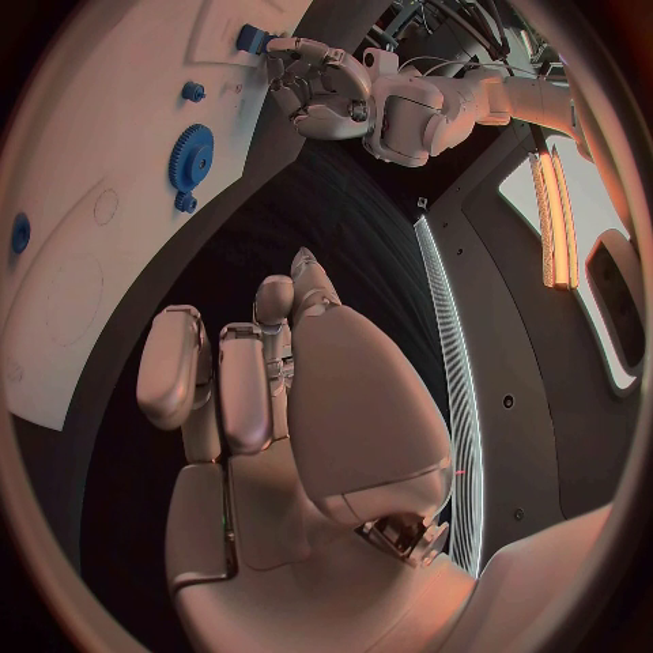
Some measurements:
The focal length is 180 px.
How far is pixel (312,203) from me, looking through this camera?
1.08 metres
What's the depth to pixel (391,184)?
2.39 metres
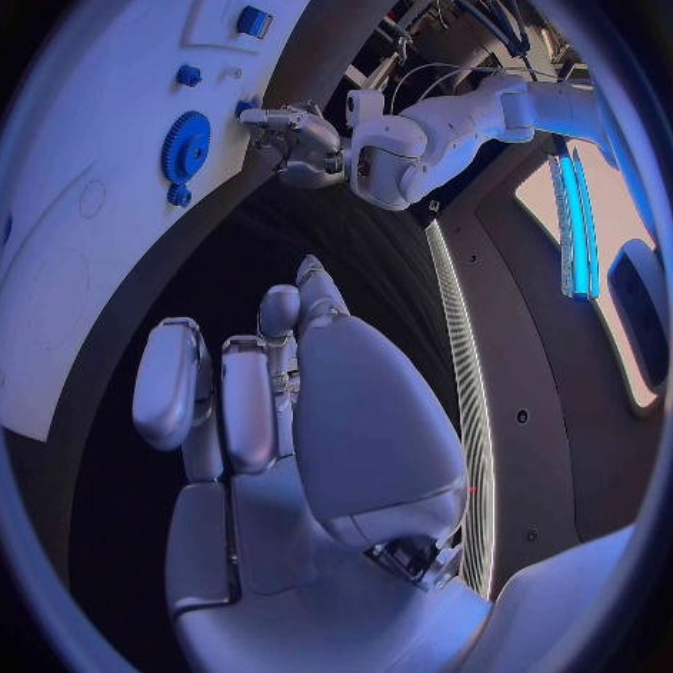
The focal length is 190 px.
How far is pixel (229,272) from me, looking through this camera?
0.57 metres
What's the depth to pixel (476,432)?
1.13 metres
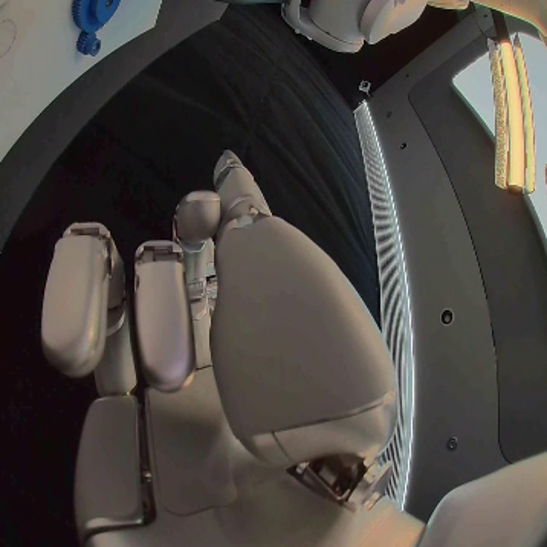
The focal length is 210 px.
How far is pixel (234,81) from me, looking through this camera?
0.86 metres
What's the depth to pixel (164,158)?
0.54 metres
